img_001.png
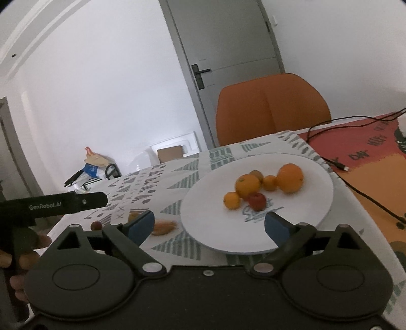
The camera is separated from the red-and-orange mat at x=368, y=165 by 24.9 cm.
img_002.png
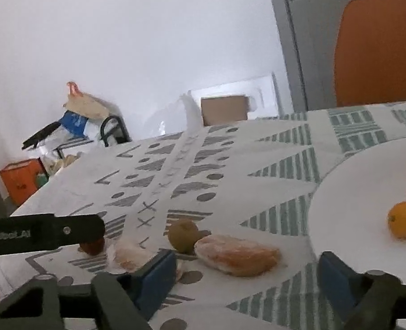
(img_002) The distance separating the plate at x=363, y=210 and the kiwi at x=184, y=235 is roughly 13.8 cm.
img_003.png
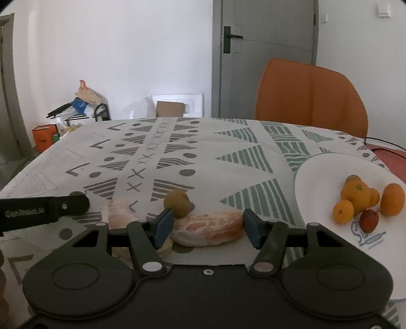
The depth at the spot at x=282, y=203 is 18.6 cm.
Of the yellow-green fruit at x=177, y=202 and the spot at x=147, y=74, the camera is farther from the spot at x=147, y=74.
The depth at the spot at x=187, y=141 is 30.5 cm.
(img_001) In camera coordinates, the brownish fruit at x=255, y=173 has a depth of 28.6 cm.
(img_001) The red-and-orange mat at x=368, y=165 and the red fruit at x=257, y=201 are 22.6 cm apart.
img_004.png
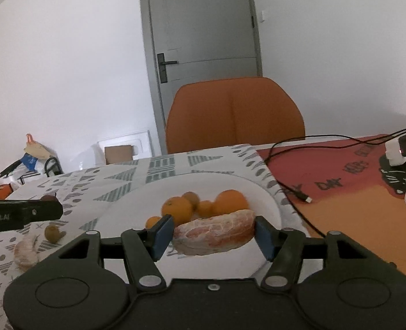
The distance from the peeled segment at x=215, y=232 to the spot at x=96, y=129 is 175.7 cm.
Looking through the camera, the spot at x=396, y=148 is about 29.5 cm away.
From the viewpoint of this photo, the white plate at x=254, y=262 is 15.6 cm away.
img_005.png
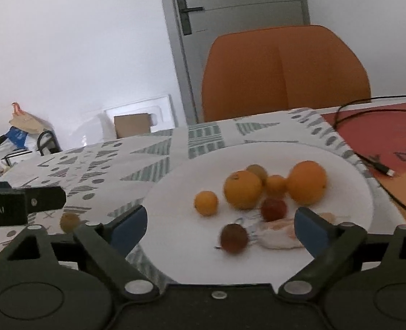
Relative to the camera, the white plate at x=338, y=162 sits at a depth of 23.9 cm.
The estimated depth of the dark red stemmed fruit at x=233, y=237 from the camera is 21.3 cm.
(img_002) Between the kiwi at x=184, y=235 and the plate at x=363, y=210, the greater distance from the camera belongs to the kiwi.
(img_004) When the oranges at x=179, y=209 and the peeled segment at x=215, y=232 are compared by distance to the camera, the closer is the peeled segment.
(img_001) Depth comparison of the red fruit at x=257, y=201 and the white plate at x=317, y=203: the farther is the red fruit.
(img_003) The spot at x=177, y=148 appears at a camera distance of 28.0 cm.
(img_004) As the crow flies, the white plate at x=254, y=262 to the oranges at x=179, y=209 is 11.1 cm.
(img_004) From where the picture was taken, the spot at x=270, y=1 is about 106.6 cm away.
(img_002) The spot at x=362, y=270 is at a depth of 17.6 cm.
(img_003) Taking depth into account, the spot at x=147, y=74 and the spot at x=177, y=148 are 143.7 cm apart.
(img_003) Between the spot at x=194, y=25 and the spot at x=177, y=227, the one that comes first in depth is the spot at x=177, y=227.
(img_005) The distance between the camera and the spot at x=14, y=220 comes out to 13.3 cm.
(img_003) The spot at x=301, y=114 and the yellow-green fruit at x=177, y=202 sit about 58.9 cm from each other.
